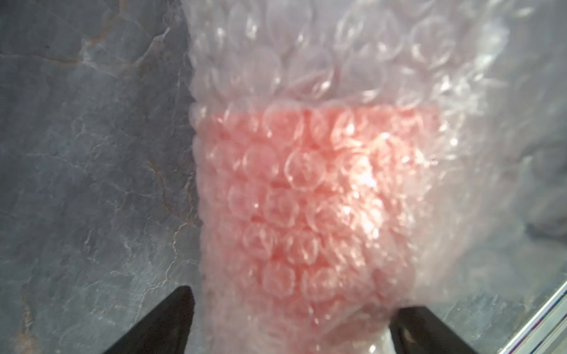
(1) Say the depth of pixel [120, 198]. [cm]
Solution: Around 11.8 cm
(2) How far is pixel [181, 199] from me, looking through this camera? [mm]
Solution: Around 124 mm
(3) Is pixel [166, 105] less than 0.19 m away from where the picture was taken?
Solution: Yes
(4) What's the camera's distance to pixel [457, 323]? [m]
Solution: Around 0.193 m
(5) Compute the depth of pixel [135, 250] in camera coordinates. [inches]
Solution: Around 4.9 in
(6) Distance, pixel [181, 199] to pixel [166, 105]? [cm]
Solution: Around 4.9 cm
